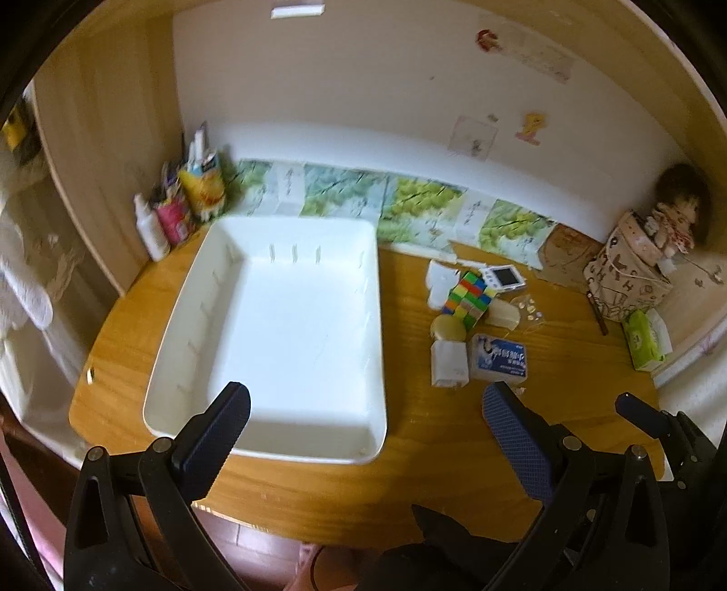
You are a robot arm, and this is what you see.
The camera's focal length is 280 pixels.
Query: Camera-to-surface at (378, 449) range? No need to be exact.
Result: 242 mm
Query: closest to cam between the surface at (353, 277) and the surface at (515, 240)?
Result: the surface at (353, 277)
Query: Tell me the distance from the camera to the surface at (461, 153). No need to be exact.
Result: 418 mm
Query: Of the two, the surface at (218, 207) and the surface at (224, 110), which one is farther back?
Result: the surface at (218, 207)
